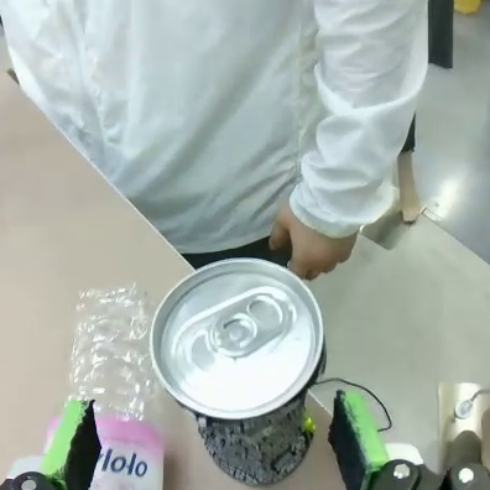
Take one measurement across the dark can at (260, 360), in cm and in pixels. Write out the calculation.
True span ≈ 4.7 cm
Edges: (188, 410), (322, 318)
Apparent span = √((322 - 188)² + (410 - 318)²) = 163 px
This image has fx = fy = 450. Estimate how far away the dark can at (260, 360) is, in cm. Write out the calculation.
Depth = focal length · true span / apparent span = 450 · 4.7 / 163 = 13.0 cm
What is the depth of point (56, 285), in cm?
29.4
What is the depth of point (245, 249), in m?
0.537
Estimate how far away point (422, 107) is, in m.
1.889
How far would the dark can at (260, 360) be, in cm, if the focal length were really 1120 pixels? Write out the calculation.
Depth = focal length · true span / apparent span = 1120 · 4.7 / 163 = 32.3 cm
